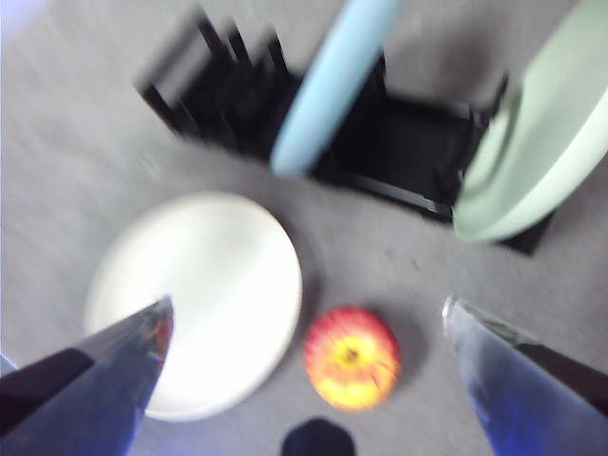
Mirror this picture across its horizontal midline: is the plate at (212, 251) now right or left of centre?
A. right
B. left
B.
To find the plate at (212, 251) in a copy of this photo rotated 180 degrees, should you look on the right or left?
A. right
B. left
A.
